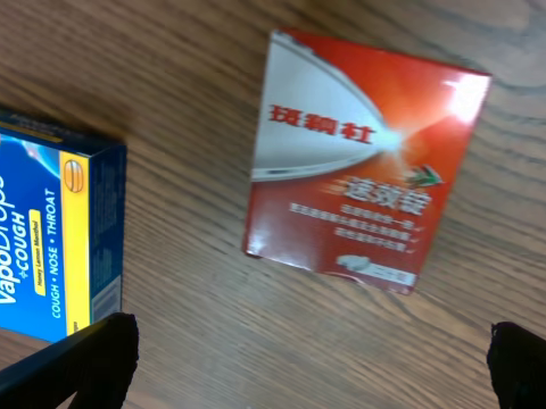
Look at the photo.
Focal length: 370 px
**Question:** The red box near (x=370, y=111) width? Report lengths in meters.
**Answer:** 0.071

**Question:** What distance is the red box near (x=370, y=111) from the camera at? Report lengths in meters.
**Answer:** 0.124

